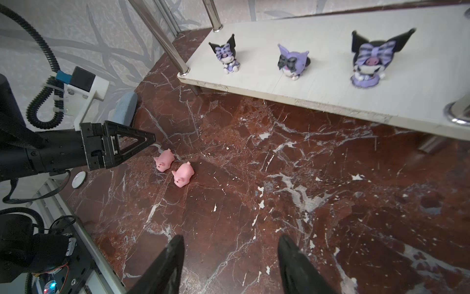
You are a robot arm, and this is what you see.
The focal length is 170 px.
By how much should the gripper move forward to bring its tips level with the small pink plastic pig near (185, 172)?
212 millimeters

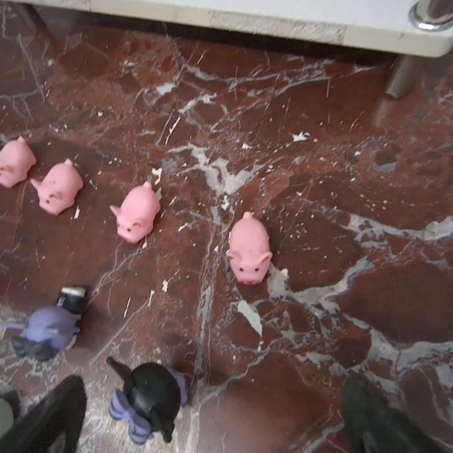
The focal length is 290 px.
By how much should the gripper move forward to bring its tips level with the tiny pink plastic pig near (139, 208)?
165 millimeters

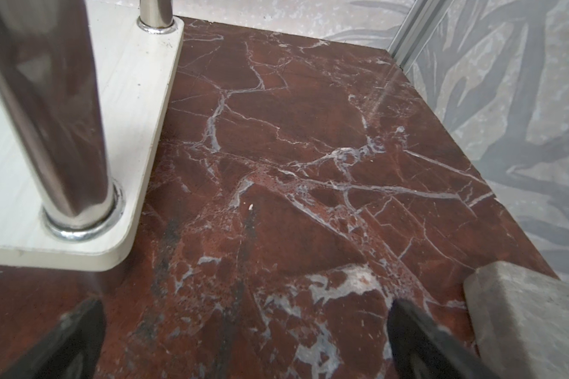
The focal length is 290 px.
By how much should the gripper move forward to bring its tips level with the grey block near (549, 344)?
31 millimeters

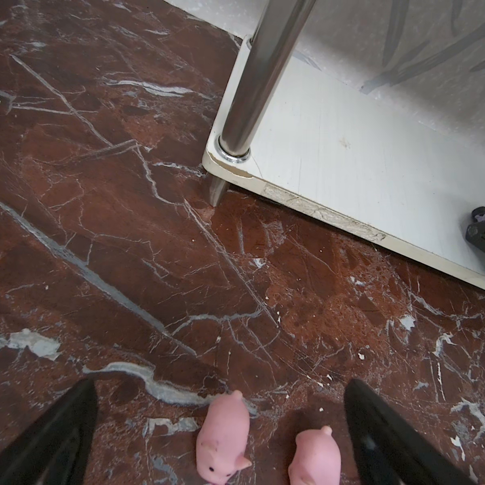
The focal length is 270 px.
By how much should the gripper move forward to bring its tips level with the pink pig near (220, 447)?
34 millimeters

